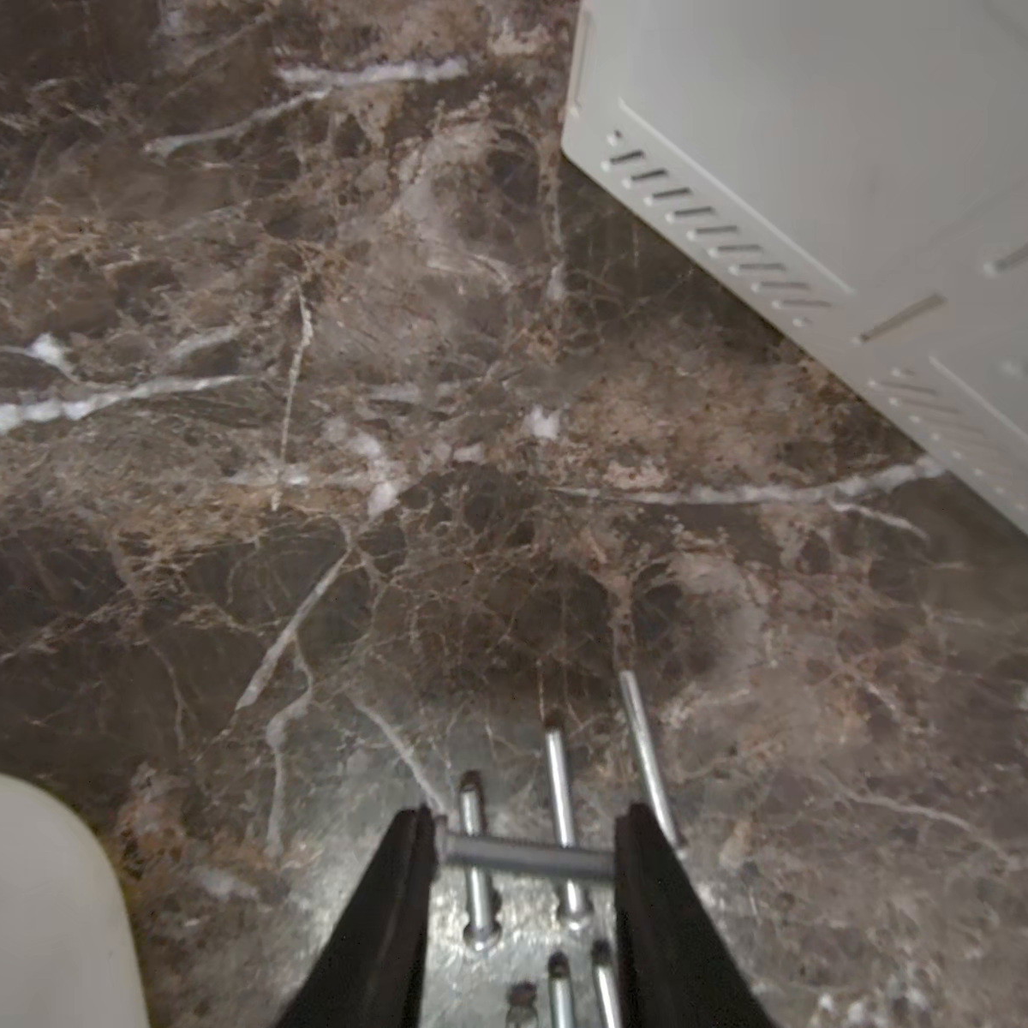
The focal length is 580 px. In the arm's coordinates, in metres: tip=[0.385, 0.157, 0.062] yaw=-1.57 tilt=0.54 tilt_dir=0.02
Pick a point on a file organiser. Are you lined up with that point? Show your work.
File organiser: at (987, 222)
Where the gripper would land: (515, 749)
Error right in the image ≈ 0.071 m
Error up in the image ≈ 0.093 m
Image right, in the arm's axes = (cos(yaw), sin(yaw)) = (cos(-1.57), sin(-1.57)) = (0.001, -1.000)
Image up, in the arm's axes = (-sin(yaw), cos(yaw)) = (1.000, 0.001)
Move = error right × image right + error up × image up = 0.071 × (0.001, -1.000) + 0.093 × (1.000, 0.001) = (0.093, -0.071) m
Goal = tip + move = (0.385, 0.157) + (0.093, -0.071) = (0.478, 0.086) m
Distance to move = √(0.093² + (-0.071)²) = 0.117 m
Lined up (within 0.02 m)? 0.117 ≥ 0.02, so no
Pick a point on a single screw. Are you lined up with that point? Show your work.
Single screw: at (528, 859)
Where the gripper would land: (515, 749)
Error right in the image ≈ 0.003 m
Error up in the image ≈ -0.024 m
Image right, in the arm's axes = (cos(yaw), sin(yaw)) = (cos(-1.57), sin(-1.57)) = (0.001, -1.000)
Image up, in the arm's axes = (-sin(yaw), cos(yaw)) = (1.000, 0.001)
Move = error right × image right + error up × image up = 0.003 × (0.001, -1.000) + (-0.024) × (1.000, 0.001) = (-0.024, -0.003) m
Goal = tip + move = (0.385, 0.157) + (-0.024, -0.003) = (0.361, 0.154) m
Distance to move = √((-0.024)² + (-0.003)²) = 0.024 m
Lined up (within 0.02 m)? 0.024 ≥ 0.02, so no
